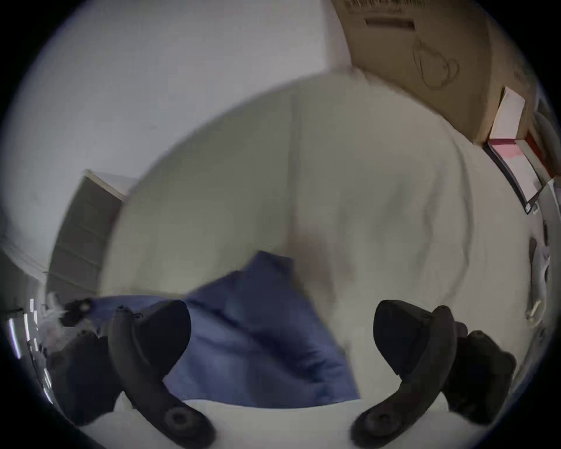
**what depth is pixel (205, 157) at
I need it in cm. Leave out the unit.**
39.4

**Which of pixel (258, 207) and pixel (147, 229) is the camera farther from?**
pixel (147, 229)

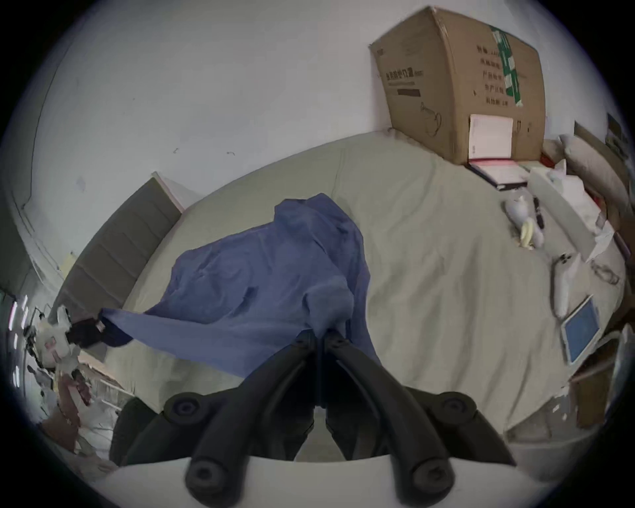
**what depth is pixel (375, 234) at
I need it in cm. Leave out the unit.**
34.5

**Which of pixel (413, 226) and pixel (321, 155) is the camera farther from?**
pixel (321, 155)

